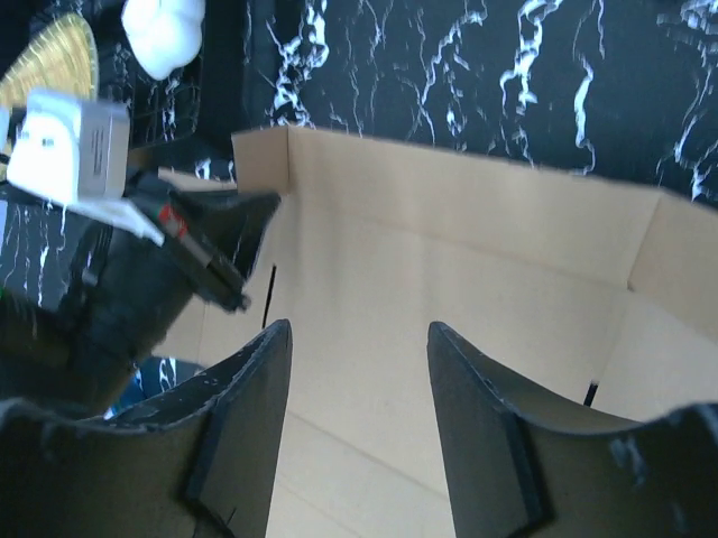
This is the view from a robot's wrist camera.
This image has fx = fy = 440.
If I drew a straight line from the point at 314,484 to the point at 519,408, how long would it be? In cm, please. 33.1 cm
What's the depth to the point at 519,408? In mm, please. 75 mm
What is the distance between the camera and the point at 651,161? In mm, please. 279 mm
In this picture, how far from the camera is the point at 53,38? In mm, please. 511 mm
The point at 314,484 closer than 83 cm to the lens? yes
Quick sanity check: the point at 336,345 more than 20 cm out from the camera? yes
